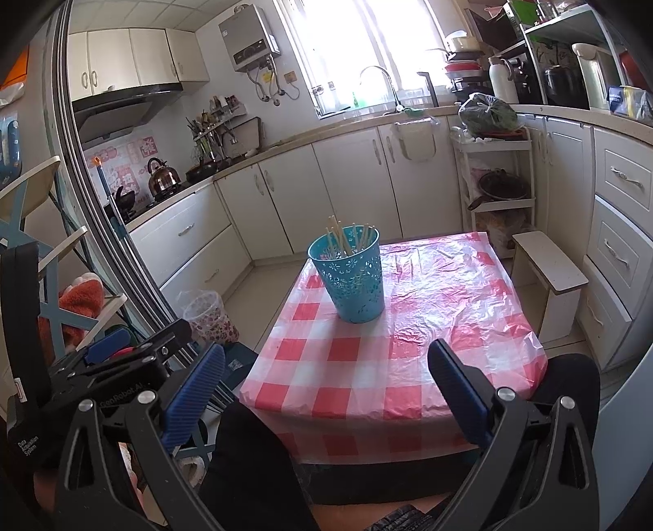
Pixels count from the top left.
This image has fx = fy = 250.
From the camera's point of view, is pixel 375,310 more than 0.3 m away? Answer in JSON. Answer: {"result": true}
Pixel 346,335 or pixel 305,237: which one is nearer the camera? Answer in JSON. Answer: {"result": "pixel 346,335"}
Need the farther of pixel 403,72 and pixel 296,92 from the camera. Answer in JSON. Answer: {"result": "pixel 296,92"}
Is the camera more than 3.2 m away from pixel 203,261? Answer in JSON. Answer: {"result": false}
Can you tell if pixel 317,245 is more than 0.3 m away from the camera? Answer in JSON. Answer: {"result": true}
